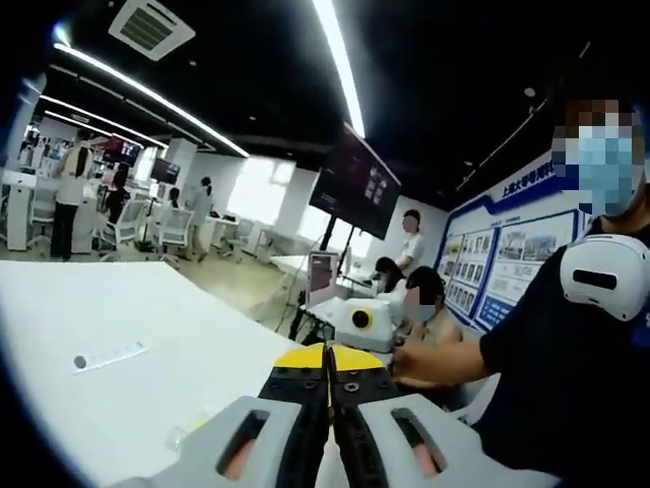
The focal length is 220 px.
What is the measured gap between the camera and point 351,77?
1.466 m

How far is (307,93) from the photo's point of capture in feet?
8.080

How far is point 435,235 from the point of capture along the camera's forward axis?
432.3cm

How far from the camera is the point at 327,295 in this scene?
41.69 inches

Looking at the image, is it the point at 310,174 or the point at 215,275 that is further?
the point at 310,174

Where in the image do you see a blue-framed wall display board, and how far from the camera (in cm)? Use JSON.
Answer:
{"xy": [498, 259], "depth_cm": 177.8}

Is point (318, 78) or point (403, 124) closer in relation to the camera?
point (318, 78)

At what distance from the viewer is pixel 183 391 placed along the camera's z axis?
0.311m

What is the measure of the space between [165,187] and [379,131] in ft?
11.493

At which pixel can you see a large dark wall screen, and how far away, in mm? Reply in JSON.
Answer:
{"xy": [354, 183], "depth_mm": 850}

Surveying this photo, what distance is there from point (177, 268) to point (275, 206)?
116.30 inches

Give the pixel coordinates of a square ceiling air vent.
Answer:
[150, 27]

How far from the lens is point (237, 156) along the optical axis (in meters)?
5.326

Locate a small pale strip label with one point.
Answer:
[110, 358]

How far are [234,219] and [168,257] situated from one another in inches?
87.77

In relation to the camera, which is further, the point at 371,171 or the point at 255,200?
the point at 255,200

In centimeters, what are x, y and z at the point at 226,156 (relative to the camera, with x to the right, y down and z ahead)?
(-295.9, -255.4, 535.5)

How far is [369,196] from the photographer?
3.109 ft

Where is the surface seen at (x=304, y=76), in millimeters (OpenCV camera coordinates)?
(-320, -2130, 2116)

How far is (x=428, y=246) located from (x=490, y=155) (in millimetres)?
2596

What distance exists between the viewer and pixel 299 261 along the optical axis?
8.459 feet
